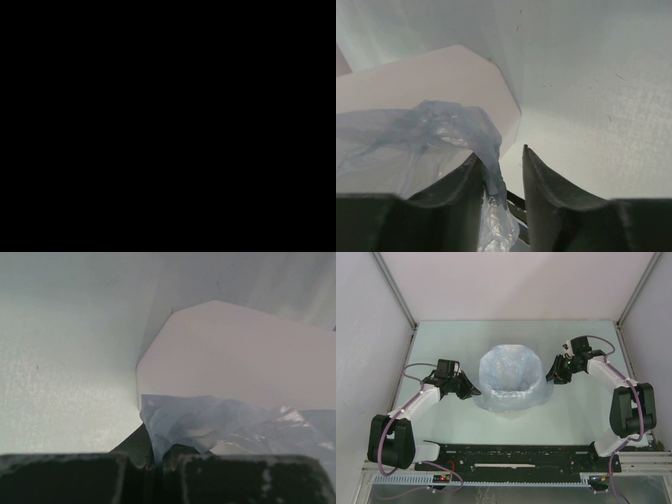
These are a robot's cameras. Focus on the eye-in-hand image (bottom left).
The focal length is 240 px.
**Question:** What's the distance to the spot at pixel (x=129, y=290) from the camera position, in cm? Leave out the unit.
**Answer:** 19.1

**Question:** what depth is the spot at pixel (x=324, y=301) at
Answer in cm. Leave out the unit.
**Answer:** 51.1

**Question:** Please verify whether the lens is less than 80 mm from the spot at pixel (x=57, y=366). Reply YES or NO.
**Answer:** NO

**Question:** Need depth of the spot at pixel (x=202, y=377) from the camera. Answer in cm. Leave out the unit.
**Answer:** 17.9

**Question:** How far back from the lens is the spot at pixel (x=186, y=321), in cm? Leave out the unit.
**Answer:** 21.6

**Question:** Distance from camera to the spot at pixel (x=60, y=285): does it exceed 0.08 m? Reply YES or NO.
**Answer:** YES

